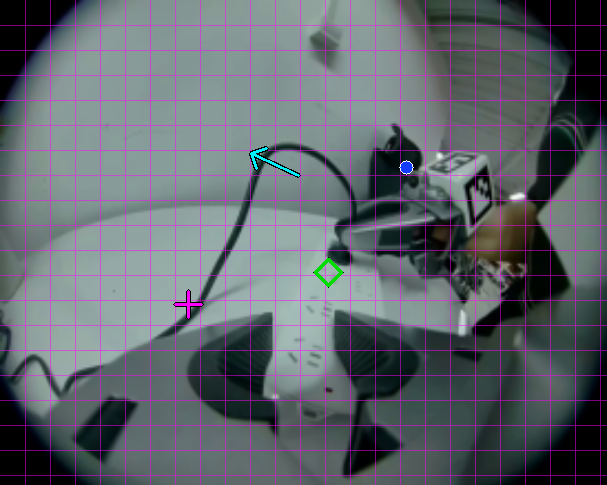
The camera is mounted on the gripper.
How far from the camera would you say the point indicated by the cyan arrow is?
341 mm.
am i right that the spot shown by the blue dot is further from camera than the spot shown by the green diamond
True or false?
True.
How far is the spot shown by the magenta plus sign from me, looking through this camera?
123 mm.
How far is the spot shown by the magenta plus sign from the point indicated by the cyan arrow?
380 mm.
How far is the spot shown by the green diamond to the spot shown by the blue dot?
788 mm.
